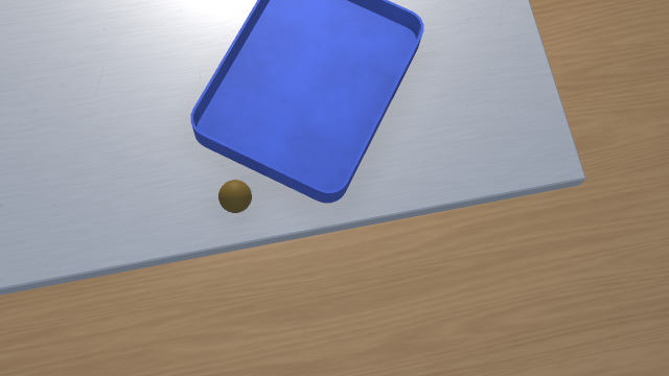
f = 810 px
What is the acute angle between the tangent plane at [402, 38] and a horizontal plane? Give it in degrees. 0
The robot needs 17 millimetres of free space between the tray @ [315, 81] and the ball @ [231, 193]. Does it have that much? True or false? true
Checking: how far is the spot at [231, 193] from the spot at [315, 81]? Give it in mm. 194
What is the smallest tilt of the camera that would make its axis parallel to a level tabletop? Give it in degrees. 72
